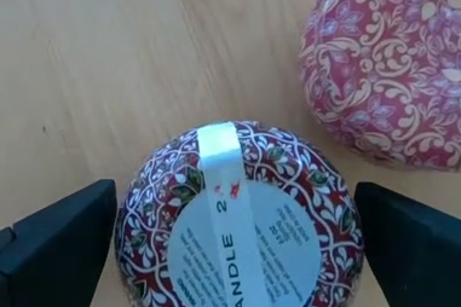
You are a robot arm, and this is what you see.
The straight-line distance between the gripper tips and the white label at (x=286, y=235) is 3.0 cm.
